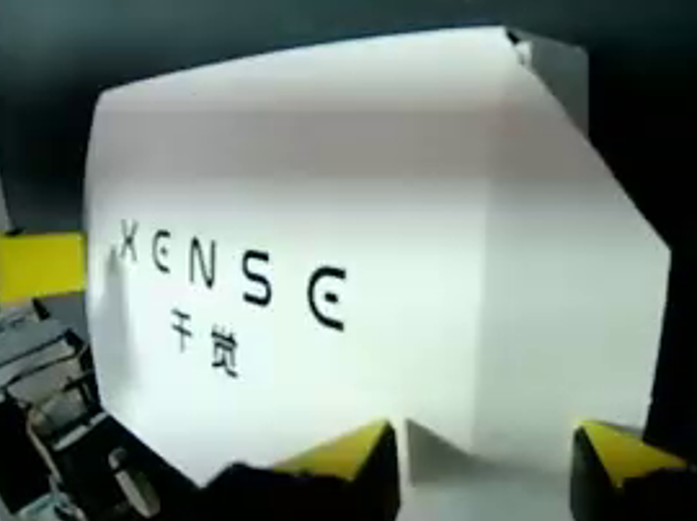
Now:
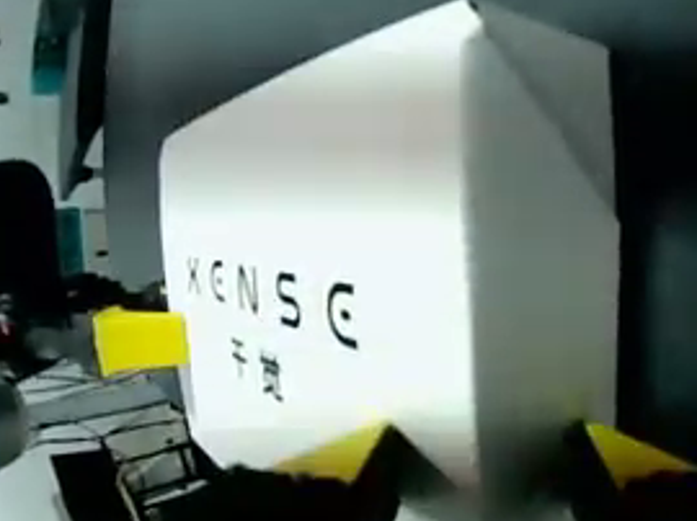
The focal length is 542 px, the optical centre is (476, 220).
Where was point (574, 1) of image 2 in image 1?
[551, 25]
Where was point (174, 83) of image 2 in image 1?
[79, 33]
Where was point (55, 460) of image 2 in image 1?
out of view
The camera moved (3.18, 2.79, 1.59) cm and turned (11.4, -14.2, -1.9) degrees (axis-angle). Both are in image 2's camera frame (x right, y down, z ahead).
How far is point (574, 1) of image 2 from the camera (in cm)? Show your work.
Same point in image 1: (551, 25)
Lens distortion: too large to triangulate
Depth ≈ 11.8 cm
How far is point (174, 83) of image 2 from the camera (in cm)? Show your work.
Same point in image 1: (79, 33)
Lens distortion: too large to triangulate
Depth ≈ 34.4 cm
